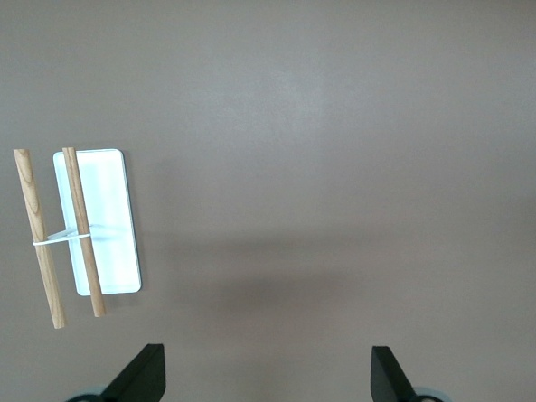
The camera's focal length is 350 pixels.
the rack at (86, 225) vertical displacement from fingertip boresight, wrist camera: Up: 2.9 cm
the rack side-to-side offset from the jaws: Left: 26.8 cm
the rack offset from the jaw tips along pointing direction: 30.9 cm
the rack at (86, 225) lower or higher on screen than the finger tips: Higher
